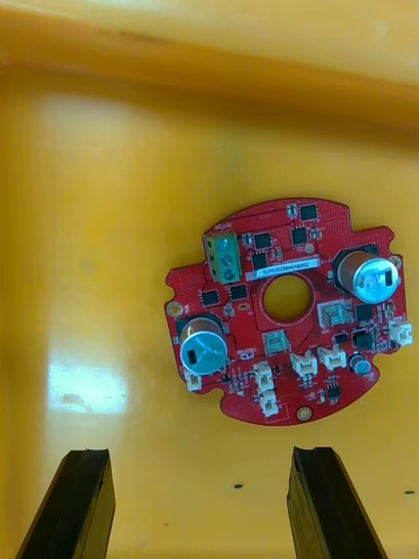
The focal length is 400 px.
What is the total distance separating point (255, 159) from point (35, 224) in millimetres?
79

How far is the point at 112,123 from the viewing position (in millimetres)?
128

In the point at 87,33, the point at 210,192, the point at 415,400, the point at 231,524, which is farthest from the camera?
the point at 231,524

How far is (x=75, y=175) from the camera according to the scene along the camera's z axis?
0.437 ft

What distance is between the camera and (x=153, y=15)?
0.117m

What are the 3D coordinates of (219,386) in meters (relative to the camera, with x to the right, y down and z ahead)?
(0.004, 0.043, 0.162)

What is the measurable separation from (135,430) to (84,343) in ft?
0.162

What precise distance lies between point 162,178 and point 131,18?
0.157 ft

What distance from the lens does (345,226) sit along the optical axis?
0.149 meters

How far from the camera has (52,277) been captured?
0.147 m

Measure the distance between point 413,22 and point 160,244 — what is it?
0.358 ft

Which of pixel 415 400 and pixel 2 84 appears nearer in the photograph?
pixel 2 84

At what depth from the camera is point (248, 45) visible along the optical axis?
0.123m

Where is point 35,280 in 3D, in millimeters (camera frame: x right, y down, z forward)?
(-64, 0, 146)

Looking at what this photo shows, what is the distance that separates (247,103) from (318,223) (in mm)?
49

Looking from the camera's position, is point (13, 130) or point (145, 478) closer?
point (13, 130)

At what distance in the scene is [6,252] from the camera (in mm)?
141

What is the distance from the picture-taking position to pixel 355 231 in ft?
0.495

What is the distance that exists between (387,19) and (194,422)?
0.553 ft

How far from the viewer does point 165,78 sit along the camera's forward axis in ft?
0.408

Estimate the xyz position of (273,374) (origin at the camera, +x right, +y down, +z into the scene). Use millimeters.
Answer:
(26, 38, 163)

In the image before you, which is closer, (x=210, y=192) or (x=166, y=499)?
(x=210, y=192)

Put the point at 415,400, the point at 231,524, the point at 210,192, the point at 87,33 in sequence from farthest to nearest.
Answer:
the point at 231,524
the point at 415,400
the point at 210,192
the point at 87,33
